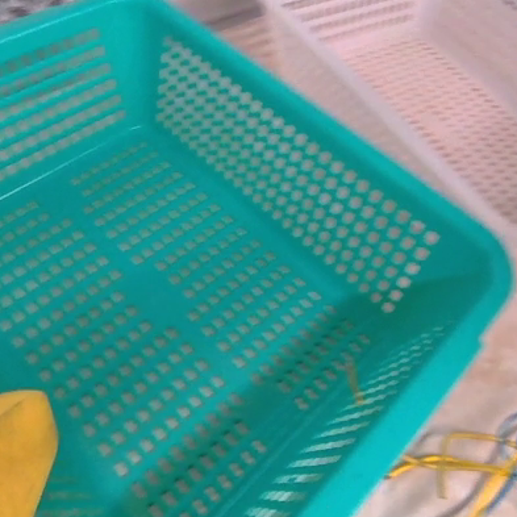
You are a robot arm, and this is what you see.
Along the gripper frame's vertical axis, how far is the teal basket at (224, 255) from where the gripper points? 109mm down
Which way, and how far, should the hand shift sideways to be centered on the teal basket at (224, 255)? 63mm left
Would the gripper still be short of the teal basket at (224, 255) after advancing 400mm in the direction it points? Nope
